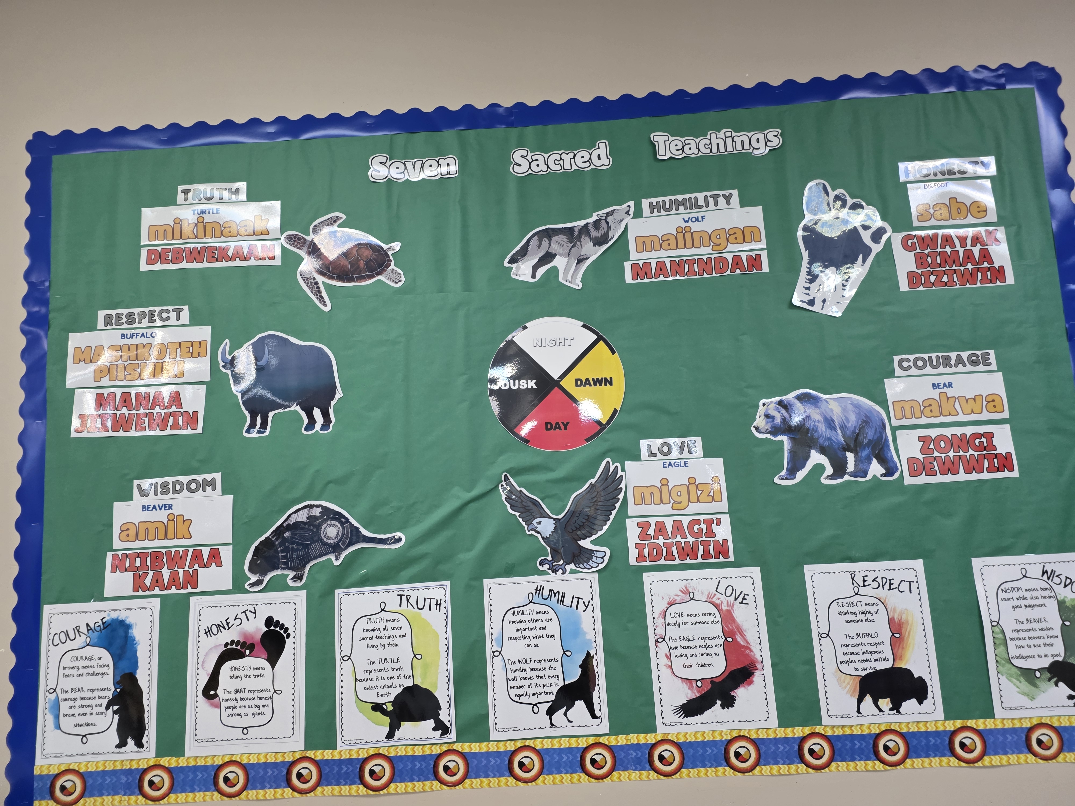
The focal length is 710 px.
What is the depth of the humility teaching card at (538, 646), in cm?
130.2
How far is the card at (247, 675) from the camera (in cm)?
130.8
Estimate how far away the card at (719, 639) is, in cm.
130.0
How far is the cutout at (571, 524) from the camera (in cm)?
134.9
